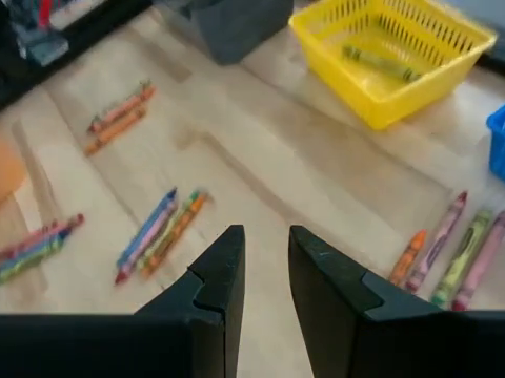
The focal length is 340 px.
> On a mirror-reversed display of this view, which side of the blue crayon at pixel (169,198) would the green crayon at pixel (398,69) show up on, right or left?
Left
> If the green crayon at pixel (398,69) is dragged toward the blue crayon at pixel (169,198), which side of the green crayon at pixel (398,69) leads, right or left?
Left
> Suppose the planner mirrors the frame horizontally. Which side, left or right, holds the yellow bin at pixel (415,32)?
Left
